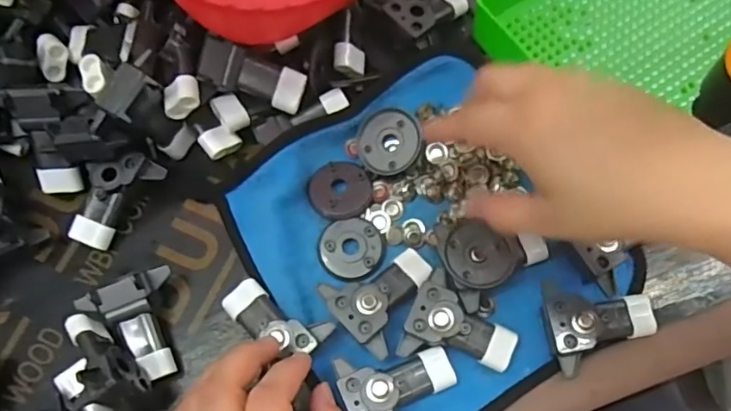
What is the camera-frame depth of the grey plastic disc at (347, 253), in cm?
35.2
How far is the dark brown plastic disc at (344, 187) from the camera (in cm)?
36.3
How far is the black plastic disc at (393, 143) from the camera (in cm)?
36.4
